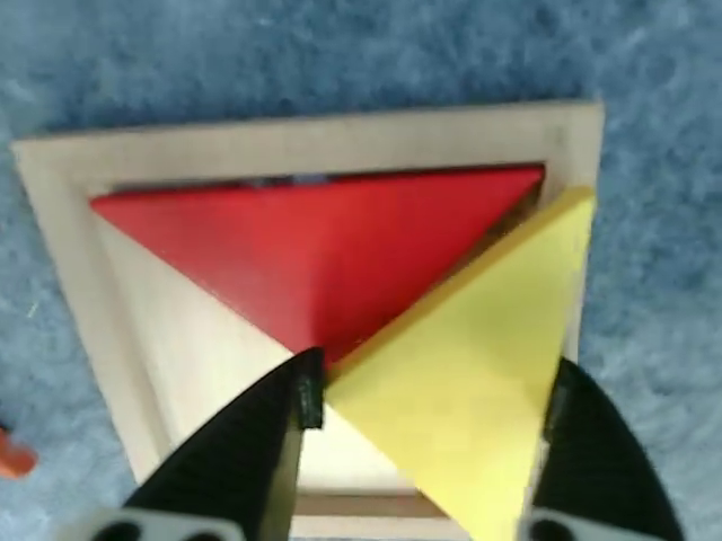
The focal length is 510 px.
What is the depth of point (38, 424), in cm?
15.4
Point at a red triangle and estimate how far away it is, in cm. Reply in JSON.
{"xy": [319, 264], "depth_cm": 11.2}
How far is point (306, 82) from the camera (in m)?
0.105
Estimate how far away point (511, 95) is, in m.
0.103
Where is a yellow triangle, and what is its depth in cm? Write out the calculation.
Position in the image: (447, 388)
Endpoints: (386, 327), (555, 369)
Span in pixels = √((555 − 386)² + (369 − 327)²) = 174 px
Actual span ≈ 3.6 cm
Depth = focal length × actual span / span in pixels = 510 × 3.6 / 174 = 10.6 cm
